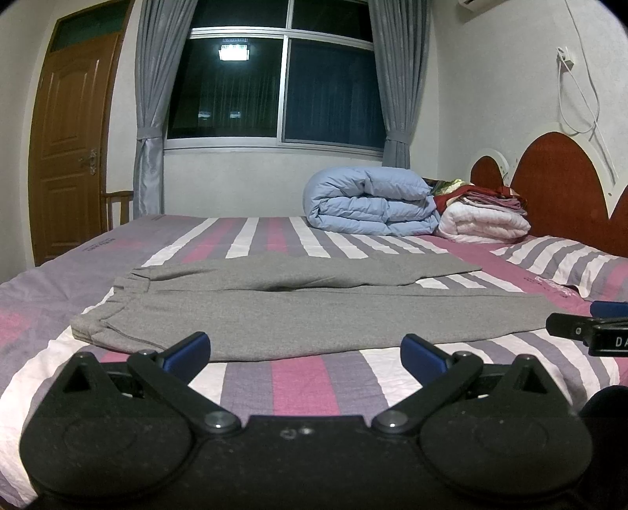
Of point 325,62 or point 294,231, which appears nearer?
point 294,231

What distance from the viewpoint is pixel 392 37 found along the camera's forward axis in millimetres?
1611

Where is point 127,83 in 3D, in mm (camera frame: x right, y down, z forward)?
(-1247, -1264, 1440)

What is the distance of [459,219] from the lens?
3.540ft

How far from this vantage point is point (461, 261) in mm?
768

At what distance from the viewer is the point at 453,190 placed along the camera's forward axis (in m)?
1.106

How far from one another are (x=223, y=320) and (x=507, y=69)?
1911 mm

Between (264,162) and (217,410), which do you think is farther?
(264,162)

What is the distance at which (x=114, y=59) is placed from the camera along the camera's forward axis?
1338 millimetres

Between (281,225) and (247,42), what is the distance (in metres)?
1.534

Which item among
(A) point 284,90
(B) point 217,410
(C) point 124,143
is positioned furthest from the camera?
(A) point 284,90

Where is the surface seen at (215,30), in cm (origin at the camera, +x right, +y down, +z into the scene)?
(-65.9, -169.4, 151.4)

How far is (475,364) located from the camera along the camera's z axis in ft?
0.275

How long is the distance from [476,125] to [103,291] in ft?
6.804

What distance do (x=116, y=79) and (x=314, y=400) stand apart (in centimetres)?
229.7

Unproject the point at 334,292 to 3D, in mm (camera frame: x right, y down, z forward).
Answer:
(45, 45, 491)

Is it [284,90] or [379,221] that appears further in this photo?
[284,90]

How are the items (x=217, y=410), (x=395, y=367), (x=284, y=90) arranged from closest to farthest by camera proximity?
(x=217, y=410) → (x=395, y=367) → (x=284, y=90)

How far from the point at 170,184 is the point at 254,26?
131.9cm

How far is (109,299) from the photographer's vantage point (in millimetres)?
387

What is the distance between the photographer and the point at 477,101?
57.38 inches

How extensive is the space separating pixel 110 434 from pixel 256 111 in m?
2.077

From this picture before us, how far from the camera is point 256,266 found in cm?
56.4
